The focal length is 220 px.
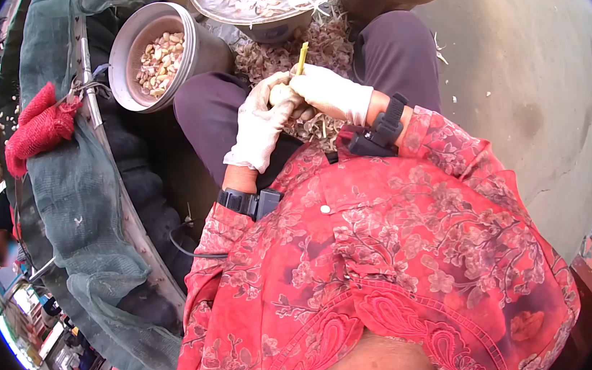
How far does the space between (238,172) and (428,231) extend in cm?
25.2

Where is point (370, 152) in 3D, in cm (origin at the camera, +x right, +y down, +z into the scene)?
(10.6, -4.5, 29.9)

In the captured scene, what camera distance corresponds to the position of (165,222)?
580 millimetres

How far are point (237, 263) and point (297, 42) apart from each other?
0.657 metres

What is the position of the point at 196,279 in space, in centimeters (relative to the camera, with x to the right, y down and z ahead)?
(-14.0, 13.5, 26.8)

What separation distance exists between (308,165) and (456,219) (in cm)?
24.2

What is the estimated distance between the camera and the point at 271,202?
1.056 feet

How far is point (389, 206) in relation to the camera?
0.216 metres

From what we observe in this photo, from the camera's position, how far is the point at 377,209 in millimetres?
219

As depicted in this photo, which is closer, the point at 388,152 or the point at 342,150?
the point at 388,152

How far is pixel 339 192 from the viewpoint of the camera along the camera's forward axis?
9.75 inches

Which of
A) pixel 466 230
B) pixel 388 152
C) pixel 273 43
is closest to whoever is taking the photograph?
pixel 466 230

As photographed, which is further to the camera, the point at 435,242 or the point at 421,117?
the point at 421,117

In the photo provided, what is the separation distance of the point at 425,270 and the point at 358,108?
0.195 m

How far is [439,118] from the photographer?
232 millimetres

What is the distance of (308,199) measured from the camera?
0.262m

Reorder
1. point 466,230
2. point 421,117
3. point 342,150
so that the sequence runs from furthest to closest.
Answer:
point 342,150 > point 421,117 > point 466,230

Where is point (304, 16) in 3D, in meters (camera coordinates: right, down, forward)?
(0.023, -0.501, 0.518)

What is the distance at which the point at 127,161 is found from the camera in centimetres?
47.1

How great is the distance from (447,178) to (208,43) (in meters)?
0.666

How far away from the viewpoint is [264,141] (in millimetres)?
303

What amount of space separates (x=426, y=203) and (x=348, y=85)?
172 millimetres

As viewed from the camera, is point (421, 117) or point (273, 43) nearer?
point (421, 117)
